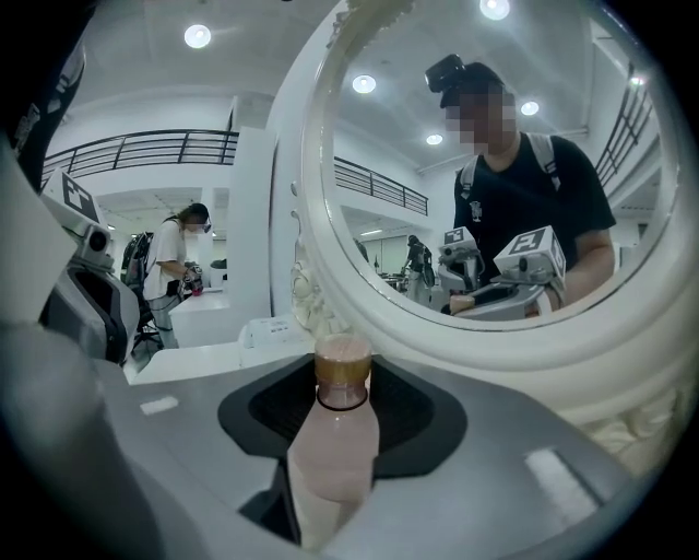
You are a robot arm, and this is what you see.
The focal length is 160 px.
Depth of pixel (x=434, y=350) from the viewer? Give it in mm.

100 mm

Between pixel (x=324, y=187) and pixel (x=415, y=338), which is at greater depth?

pixel (x=324, y=187)

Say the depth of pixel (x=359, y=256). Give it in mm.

234 mm

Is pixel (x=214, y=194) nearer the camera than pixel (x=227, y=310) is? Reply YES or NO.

NO

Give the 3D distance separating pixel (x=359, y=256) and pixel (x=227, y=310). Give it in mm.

955 mm

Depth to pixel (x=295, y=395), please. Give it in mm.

71 mm

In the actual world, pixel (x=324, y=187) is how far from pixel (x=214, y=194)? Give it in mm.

3209 mm

